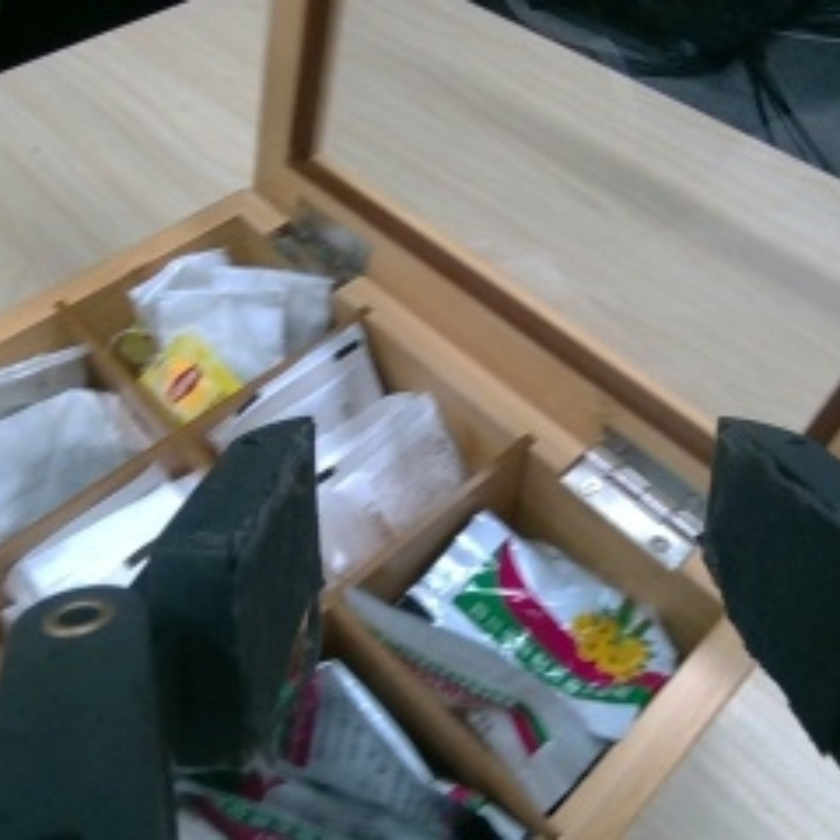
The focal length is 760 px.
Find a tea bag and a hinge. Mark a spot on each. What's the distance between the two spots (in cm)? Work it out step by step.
Tea bag: at (19, 463), depth ≈ 20.8 cm
Hinge: at (624, 484), depth ≈ 20.3 cm
Offset across the image ≈ 16.5 cm
Depth offset = 20.8 − 20.3 = 0.5 cm
Straight-line distance = √(offset across the image² + depth offset²) = √(16.5² + 0.5²) = 16.5 cm
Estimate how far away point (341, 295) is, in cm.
24.5
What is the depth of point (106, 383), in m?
0.24
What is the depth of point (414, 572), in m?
0.20
